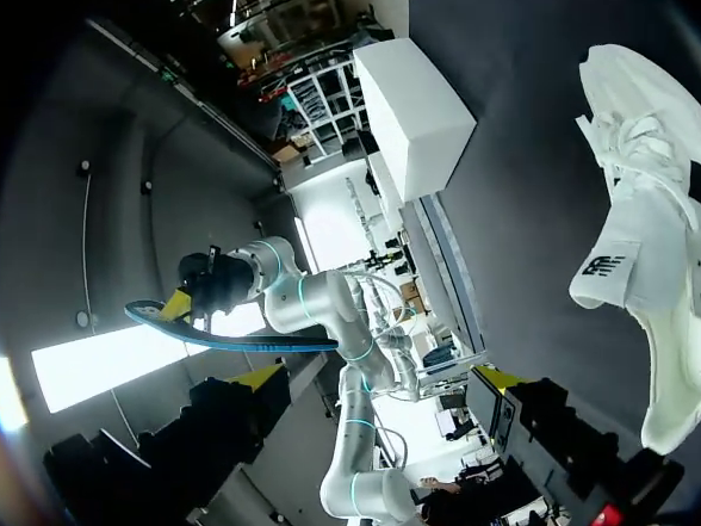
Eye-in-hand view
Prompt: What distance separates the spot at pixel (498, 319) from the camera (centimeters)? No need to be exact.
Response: 63 cm, roughly.

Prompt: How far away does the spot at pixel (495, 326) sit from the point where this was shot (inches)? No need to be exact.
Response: The depth is 27 in.

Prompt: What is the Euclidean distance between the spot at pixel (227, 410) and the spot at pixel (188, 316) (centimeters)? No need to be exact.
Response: About 25 cm apart.

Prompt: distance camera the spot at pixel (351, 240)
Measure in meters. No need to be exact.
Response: That's 4.89 m.

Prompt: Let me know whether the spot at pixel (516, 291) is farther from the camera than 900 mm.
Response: no

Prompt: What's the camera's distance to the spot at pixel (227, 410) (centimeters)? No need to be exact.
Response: Roughly 7 cm.

